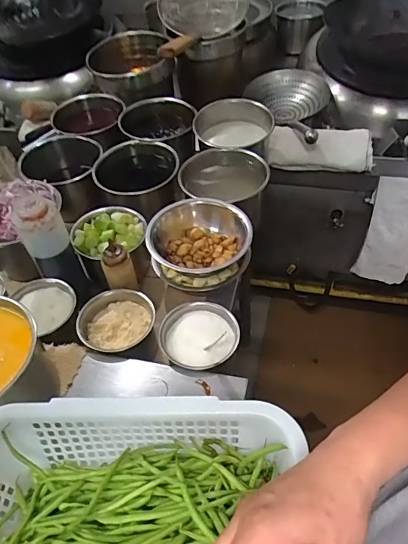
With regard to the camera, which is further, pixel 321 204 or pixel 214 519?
pixel 321 204

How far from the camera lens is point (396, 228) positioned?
1.110 m

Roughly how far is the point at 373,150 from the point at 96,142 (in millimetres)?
618

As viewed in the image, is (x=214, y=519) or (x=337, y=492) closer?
(x=337, y=492)

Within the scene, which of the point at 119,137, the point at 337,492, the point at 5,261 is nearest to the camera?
the point at 337,492

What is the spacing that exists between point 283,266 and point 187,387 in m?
0.936

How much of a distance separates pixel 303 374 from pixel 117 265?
918 millimetres

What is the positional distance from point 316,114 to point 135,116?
491 millimetres

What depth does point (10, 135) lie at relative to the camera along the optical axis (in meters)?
1.196

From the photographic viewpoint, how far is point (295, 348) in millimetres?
1666

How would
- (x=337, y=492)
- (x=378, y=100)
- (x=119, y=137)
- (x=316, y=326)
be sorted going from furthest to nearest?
(x=316, y=326) > (x=378, y=100) > (x=119, y=137) > (x=337, y=492)

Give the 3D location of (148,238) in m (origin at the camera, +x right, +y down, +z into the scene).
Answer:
(-0.090, -0.053, 0.703)

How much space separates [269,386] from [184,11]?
1.121 meters

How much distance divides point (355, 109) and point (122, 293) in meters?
0.853

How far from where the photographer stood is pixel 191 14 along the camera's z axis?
3.895ft

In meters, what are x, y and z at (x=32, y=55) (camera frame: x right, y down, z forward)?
(-0.508, -0.636, 1.302)

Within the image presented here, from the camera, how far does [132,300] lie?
0.696 metres

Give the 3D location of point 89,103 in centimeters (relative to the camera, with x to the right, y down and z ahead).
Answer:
(-27.3, -40.1, 104.8)

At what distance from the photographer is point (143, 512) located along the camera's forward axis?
0.408 m

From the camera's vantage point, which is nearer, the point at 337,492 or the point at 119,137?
the point at 337,492

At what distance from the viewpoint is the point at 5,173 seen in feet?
4.173

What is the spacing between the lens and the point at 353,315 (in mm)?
1592

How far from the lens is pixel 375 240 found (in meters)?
1.149
